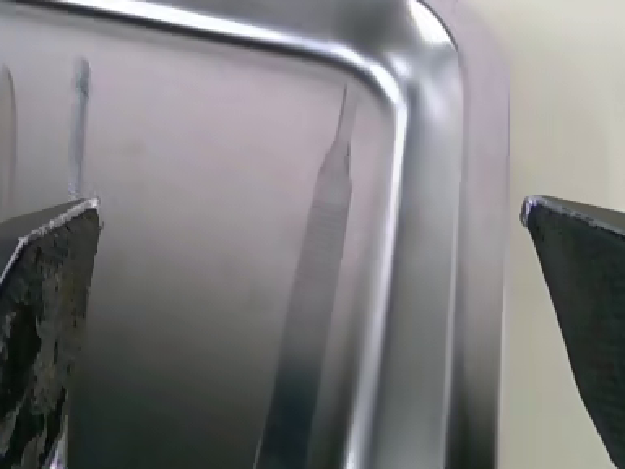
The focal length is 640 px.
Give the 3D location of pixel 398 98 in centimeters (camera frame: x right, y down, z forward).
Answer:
(2.3, -3.6, 17.0)

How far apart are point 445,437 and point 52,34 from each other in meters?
0.136

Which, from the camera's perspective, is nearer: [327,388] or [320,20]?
[327,388]

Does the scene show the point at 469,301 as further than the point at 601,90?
No

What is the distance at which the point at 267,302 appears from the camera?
0.136 metres

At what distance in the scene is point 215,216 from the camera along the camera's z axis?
0.474ft

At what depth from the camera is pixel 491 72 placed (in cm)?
16.0

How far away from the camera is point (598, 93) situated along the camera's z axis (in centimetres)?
17.7

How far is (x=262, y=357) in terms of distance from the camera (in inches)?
5.12

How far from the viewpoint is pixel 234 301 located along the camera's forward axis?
5.31 inches

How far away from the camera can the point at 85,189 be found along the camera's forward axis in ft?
0.466

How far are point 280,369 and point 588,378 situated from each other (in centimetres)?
6.0

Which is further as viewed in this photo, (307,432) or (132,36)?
(132,36)

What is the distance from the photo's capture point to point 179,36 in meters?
0.169

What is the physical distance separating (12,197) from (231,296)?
0.055m

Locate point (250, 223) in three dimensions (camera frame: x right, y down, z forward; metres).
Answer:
(-0.014, -0.003, 0.145)

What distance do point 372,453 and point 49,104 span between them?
0.108 m

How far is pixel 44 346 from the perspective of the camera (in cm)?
7.3

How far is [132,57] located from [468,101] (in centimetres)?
8.7

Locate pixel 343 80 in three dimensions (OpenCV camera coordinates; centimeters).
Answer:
(0.8, -4.2, 17.1)

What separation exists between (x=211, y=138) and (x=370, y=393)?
0.230 ft
